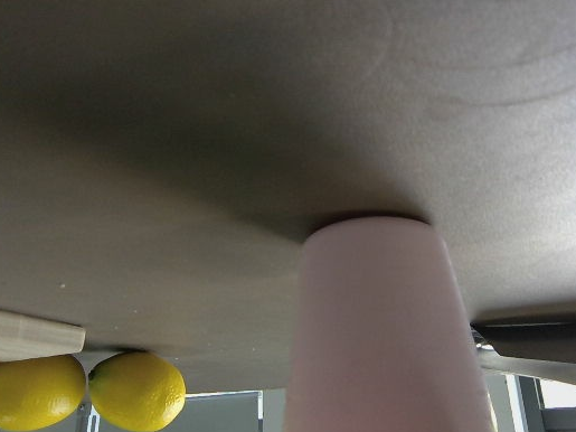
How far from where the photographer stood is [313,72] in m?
0.114

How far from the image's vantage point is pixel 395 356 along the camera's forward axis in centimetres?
14.8

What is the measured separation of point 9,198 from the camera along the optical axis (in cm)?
17.3

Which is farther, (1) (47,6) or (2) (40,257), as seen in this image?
(2) (40,257)

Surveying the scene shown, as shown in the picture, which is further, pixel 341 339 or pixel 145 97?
pixel 341 339

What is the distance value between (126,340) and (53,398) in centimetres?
6.7

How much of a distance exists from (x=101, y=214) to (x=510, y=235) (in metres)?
0.160

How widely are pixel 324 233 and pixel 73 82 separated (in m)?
0.104

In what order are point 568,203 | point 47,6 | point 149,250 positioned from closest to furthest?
point 47,6 → point 568,203 → point 149,250

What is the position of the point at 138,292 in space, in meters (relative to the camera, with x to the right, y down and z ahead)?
(-0.081, 0.041, 0.285)

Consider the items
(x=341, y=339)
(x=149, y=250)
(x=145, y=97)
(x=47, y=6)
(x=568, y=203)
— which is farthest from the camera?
(x=149, y=250)

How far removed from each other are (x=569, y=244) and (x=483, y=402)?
0.107 meters

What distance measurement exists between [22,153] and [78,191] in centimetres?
2.6

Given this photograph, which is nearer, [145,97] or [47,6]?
[47,6]

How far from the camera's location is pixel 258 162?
0.500ft

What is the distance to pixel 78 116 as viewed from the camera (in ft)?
0.426

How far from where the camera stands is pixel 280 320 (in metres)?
0.360

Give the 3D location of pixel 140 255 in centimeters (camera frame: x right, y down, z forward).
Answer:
(-6.4, 1.7, 22.8)

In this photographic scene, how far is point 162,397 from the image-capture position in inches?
17.51

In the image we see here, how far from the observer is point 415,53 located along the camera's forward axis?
10.8 cm

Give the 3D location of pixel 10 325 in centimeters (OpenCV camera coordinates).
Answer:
(-16.7, 6.6, 32.1)

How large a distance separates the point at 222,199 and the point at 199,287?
0.370 feet

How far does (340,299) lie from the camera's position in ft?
0.544
